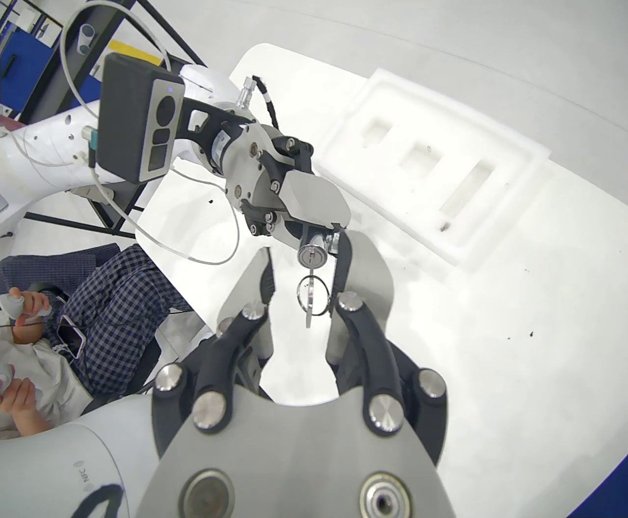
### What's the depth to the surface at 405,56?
1050 millimetres

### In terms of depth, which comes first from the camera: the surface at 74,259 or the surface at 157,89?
the surface at 157,89

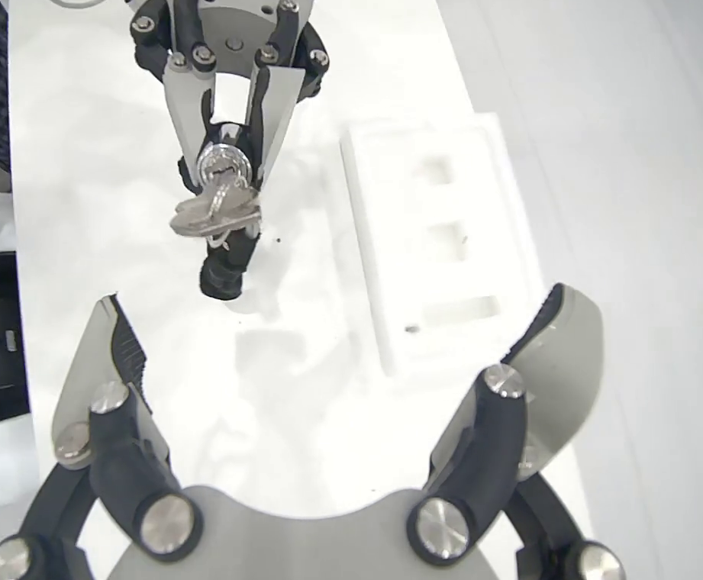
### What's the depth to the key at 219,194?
130 millimetres

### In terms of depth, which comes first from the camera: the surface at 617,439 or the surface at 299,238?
the surface at 299,238

